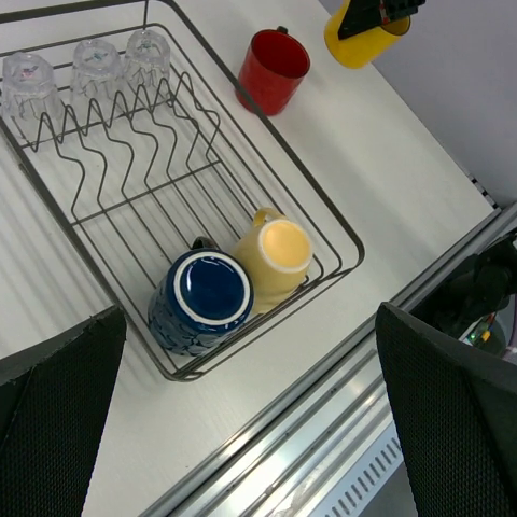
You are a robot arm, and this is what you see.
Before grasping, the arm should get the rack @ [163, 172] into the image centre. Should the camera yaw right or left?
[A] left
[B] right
[A]
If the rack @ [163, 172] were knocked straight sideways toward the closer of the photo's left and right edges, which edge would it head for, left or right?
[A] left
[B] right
[A]
